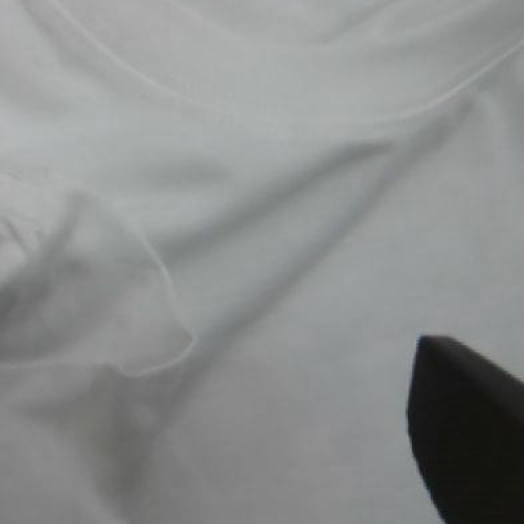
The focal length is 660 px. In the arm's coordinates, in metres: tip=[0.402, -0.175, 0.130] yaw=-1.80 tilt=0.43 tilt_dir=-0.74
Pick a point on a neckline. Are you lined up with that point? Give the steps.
Neckline: at (223, 98)
Where the gripper would land: (140, 336)
Offset right in the image ≈ 0.023 m
Offset up in the image ≈ 0.061 m
Image right, in the arm's axes = (cos(yaw), sin(yaw)) = (cos(-1.80), sin(-1.80)) = (-0.227, -0.974)
Image up, in the arm's axes = (-sin(yaw), cos(yaw)) = (0.974, -0.227)
Move = offset right × image right + offset up × image up = 0.023 × (-0.227, -0.974) + 0.061 × (0.974, -0.227) = (0.054, -0.036) m
Goal = tip + move = (0.402, -0.175) + (0.054, -0.036) = (0.456, -0.211) m
Length of the move = √(0.054² + (-0.036)²) = 0.065 m
Lined up (within 0.02 m)? 0.065 ≥ 0.02, so no
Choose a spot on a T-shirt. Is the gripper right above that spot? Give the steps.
T-shirt: at (223, 190)
Where the gripper would land: (140, 336)
Offset right in the image ≈ 0.023 m
Offset up in the image ≈ 0.037 m
Image right, in the arm's axes = (cos(yaw), sin(yaw)) = (cos(-1.80), sin(-1.80)) = (-0.227, -0.974)
Image up, in the arm's axes = (-sin(yaw), cos(yaw)) = (0.974, -0.227)
Move = offset right × image right + offset up × image up = 0.023 × (-0.227, -0.974) + 0.037 × (0.974, -0.227) = (0.031, -0.031) m
Goal = tip + move = (0.402, -0.175) + (0.031, -0.031) = (0.433, -0.206) m
Length of the move = √(0.031² + (-0.031)²) = 0.044 m
Lined up (within 0.02 m)? 0.044 ≥ 0.02, so no
